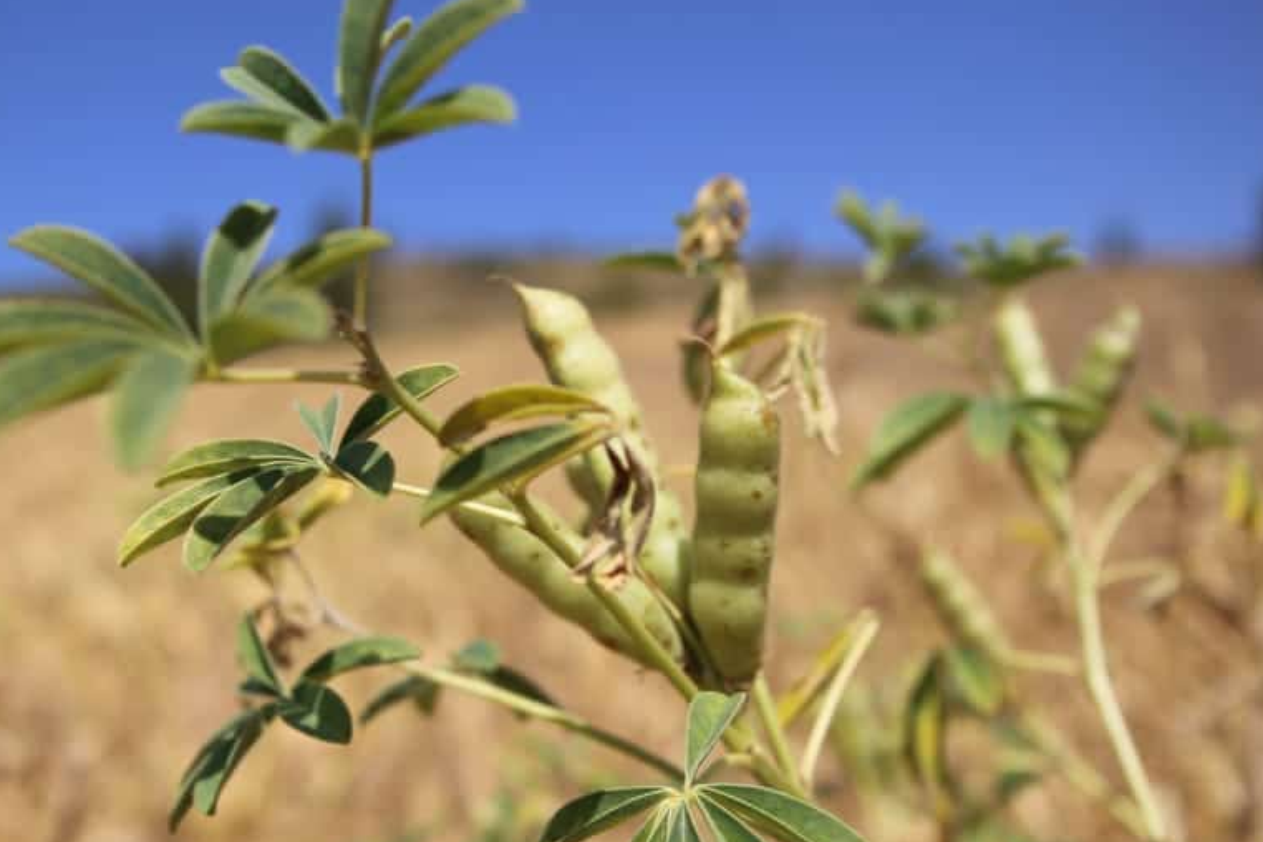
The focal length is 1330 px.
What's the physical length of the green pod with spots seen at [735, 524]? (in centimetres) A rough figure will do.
Roughly 6cm.
